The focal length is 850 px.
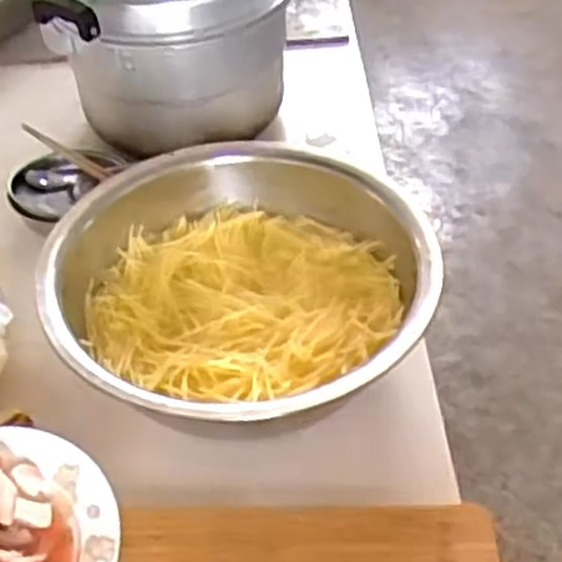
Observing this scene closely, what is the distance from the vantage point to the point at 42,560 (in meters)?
0.619

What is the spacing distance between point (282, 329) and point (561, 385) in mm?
1250

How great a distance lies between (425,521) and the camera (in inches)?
26.97

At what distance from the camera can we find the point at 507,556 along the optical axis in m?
1.531

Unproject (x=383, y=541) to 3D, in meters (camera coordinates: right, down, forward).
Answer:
(0.080, 0.204, 0.673)

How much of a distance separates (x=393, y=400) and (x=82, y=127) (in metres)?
0.600

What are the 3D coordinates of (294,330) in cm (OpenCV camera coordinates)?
(1.3, 4.7, 80.5)

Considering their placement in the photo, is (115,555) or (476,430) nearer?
(115,555)

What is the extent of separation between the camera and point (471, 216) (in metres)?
2.362

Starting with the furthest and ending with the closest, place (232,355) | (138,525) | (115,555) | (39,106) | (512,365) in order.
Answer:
(512,365) > (39,106) > (232,355) > (138,525) > (115,555)

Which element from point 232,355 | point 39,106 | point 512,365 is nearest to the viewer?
point 232,355

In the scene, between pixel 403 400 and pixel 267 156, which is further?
pixel 267 156

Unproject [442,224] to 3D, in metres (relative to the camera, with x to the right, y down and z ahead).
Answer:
(0.434, -0.151, 2.303)

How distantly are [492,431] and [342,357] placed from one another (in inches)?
44.06

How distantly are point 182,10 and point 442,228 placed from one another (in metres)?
1.438

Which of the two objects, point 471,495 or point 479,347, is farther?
point 479,347

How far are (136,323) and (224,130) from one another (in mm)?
381

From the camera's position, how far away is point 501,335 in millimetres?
2007

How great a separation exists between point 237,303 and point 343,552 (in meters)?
0.271

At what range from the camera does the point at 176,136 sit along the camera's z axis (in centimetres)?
110.0

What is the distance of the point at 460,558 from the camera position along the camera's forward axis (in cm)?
66.3

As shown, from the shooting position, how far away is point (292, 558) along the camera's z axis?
66.4cm

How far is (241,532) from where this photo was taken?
0.678 metres
